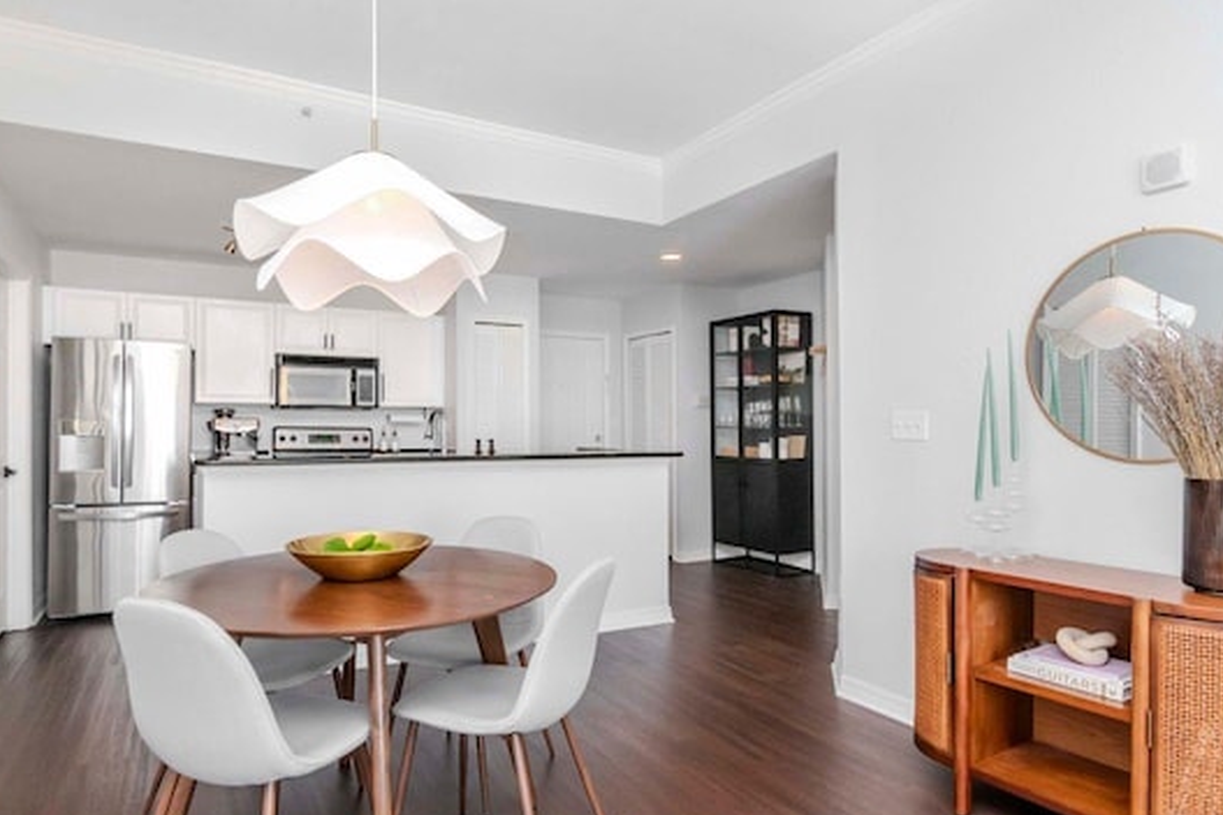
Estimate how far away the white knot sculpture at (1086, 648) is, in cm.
218.2
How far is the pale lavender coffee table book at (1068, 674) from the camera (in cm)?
212.5
